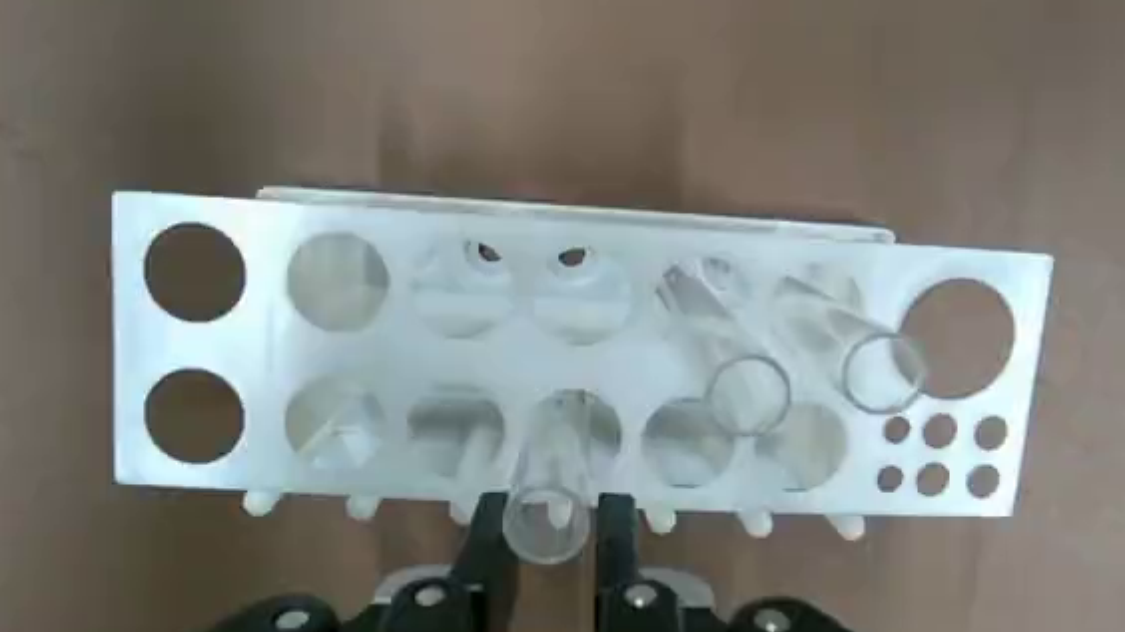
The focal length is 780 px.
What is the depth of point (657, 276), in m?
0.181
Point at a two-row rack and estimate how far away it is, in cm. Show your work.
Location: (559, 349)
Opposite edges: (113, 354), (1027, 417)
Size in the image = sqrt((1027 - 113)**2 + (417 - 354)**2) = 916 px
True size ~ 21.7 cm
Distance = focal length * true size / size in the image = 780 * 21.7 / 916 = 18.5 cm
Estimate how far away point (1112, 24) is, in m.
0.275
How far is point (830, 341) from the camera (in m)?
0.177
